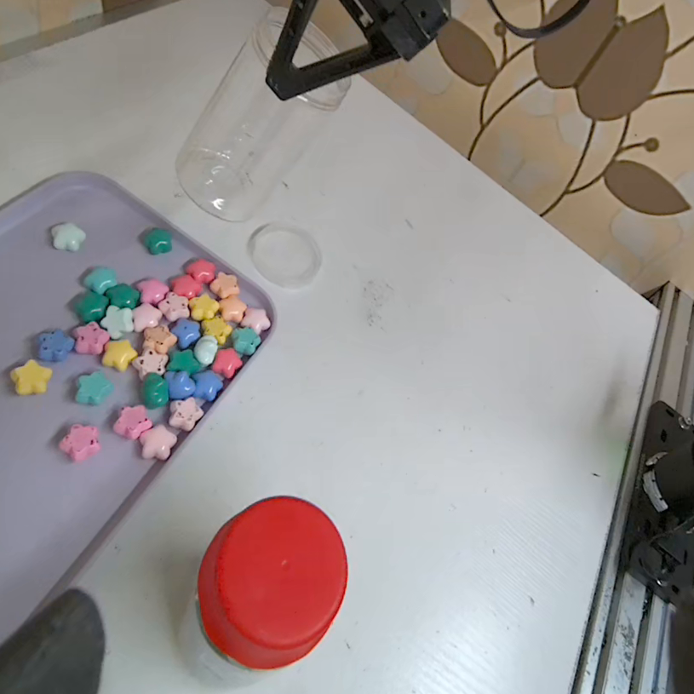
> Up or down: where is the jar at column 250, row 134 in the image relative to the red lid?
up
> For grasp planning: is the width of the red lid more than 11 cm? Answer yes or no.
No.
